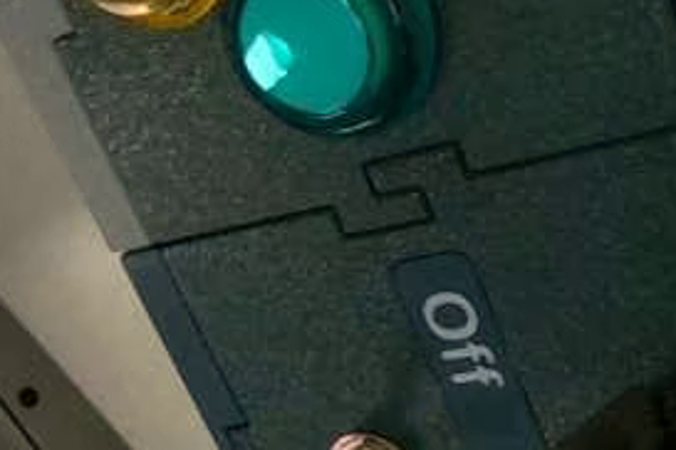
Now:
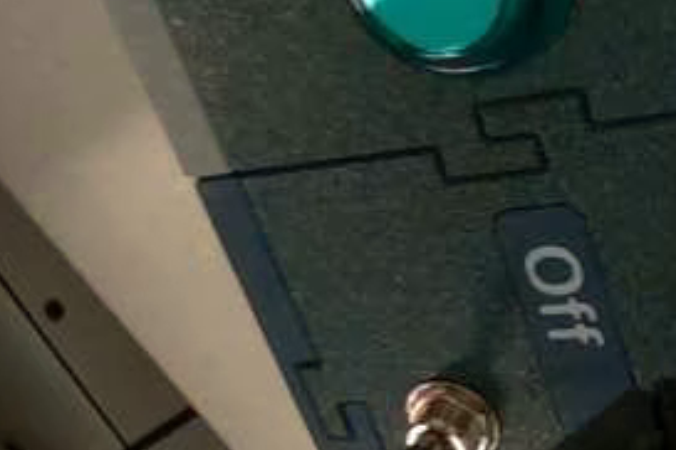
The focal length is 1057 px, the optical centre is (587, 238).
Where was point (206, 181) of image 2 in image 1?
[130, 254]
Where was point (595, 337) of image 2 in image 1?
[495, 378]
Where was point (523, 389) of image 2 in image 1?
[436, 434]
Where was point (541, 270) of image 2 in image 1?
[438, 317]
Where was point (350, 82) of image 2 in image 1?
[251, 151]
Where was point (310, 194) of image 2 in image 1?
[224, 259]
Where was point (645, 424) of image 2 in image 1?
on the gripper
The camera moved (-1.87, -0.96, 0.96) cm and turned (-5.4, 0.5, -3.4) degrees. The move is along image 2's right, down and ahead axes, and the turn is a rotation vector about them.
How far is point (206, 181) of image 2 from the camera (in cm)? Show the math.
Same point in image 1: (130, 254)
Lens distortion: small
With the camera's turn undone = (130, 254) rotated by (5.4, -0.5, 3.4) degrees = (120, 126)
Parallax in x = 120 − 206 = -86 px
Pixels from centre = 120 − 587 = -467 px
Depth = (focal length × move right − pixels from centre × move ahead) / parallax = (1057 × (-1.87) − (-467) × 0.96) / (-86) = (-1976.59 − (-448.32)) / (-86) = -1528.27 / (-86) = 17.8 cm
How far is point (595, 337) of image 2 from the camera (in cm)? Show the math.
Same point in image 1: (495, 378)
Lens distortion: small
With the camera's turn undone = (495, 378) rotated by (5.4, -0.5, 3.4) degrees = (481, 272)
Parallax in x = 481 − 595 = -114 px
Pixels from centre = 481 − 587 = -106 px
Depth = (focal length × move right − pixels from centre × move ahead) / parallax = (1057 × (-1.87) − (-106) × 0.96) / (-114) = (-1976.59 − (-101.76)) / (-114) = -1874.83 / (-114) = 16.4 cm
